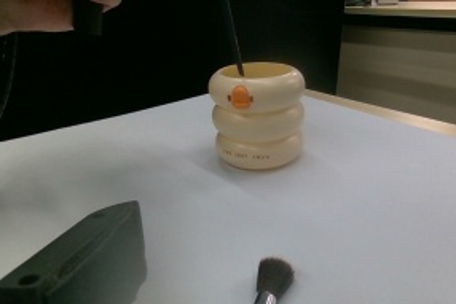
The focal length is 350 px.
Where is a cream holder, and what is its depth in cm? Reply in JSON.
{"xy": [257, 113], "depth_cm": 34.5}
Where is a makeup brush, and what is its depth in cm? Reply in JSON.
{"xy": [276, 272], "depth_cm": 22.8}
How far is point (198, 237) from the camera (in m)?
0.285
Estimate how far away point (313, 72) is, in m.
1.398
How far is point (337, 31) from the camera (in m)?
1.409
